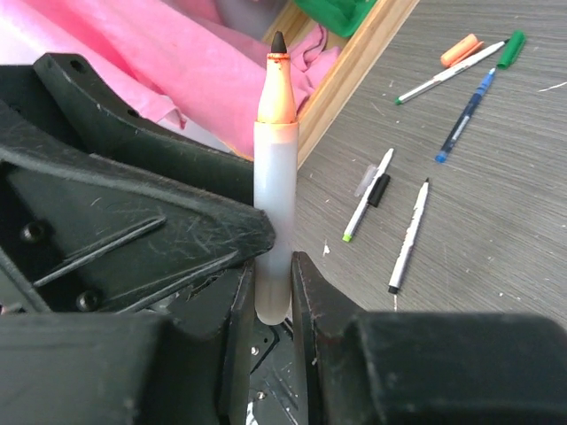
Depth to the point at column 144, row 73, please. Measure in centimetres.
34.6 centimetres
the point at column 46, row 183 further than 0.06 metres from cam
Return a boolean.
true
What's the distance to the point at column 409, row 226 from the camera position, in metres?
0.381 metres
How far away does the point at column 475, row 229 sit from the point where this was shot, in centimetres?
34.0 centimetres
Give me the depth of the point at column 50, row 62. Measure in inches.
5.6 inches
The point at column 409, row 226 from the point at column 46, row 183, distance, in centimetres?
34.7 centimetres
